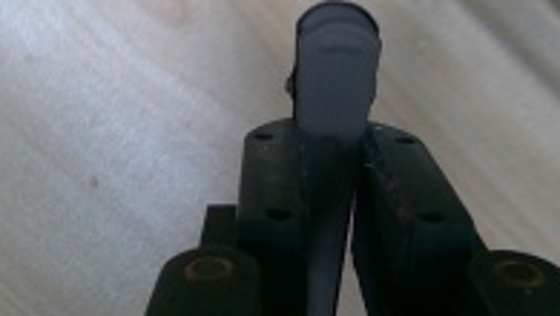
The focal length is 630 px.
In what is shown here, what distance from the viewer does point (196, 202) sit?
139 mm

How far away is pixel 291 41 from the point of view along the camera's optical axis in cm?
13.1

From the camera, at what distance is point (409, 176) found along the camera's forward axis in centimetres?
8.4

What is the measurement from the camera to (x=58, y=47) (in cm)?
13.1

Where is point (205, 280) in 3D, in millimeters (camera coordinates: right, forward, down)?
(-8, 70, 14)

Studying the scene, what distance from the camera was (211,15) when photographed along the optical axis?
0.129 metres

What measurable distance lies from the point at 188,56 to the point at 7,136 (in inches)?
1.72

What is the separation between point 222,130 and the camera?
0.135 metres

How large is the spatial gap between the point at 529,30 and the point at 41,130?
0.348 feet

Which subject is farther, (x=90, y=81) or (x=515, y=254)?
(x=90, y=81)

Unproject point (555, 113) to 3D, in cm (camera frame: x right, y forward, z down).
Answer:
(5.9, 13.4, -1.0)

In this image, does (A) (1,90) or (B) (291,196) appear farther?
(A) (1,90)

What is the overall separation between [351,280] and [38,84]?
8.1 centimetres

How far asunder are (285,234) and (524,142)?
81mm

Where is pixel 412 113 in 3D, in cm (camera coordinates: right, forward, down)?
(2.8, 13.5, -1.0)

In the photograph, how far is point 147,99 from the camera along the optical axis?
134 mm

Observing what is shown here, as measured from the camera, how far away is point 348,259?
136mm

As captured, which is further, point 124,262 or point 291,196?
point 124,262

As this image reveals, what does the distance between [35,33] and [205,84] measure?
37 mm

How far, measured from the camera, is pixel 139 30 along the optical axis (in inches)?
5.13

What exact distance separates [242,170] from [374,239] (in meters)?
0.021
